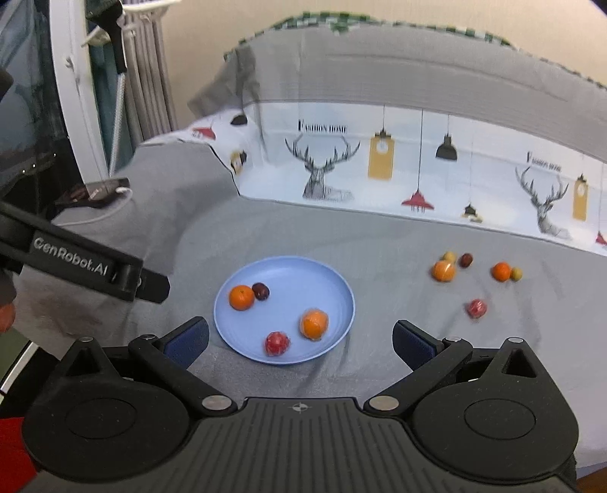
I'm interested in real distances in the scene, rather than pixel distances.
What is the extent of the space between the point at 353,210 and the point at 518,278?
38.4 centimetres

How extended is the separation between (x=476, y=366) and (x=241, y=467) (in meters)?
0.077

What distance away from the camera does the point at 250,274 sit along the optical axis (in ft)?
1.495

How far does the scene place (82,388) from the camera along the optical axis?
0.050 metres

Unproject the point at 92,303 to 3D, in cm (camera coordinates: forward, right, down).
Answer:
(31.3, -29.1, 6.8)

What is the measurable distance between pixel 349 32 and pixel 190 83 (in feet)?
2.225

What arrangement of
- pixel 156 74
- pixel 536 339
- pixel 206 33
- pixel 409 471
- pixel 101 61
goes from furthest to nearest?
pixel 156 74
pixel 206 33
pixel 101 61
pixel 536 339
pixel 409 471

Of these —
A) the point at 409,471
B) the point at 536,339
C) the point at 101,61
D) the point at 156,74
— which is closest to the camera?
the point at 409,471

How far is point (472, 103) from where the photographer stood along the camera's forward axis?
539mm

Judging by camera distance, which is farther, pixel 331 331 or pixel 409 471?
pixel 331 331

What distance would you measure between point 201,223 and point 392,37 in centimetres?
65.1

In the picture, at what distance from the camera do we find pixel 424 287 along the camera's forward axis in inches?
17.07

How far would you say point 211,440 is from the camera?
0.146 feet

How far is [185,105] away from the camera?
0.984 metres

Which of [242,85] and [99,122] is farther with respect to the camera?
[99,122]

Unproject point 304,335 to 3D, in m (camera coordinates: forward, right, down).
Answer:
(0.366, 0.004, 0.107)

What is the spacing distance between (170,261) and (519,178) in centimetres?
83.1

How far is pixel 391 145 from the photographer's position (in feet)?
2.122

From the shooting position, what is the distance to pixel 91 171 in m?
0.922

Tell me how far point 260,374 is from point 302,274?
7.25 inches

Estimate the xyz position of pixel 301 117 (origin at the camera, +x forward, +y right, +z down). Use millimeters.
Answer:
(678, 1, -355)

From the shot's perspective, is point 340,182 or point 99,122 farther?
point 99,122

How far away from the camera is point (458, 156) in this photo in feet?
1.963
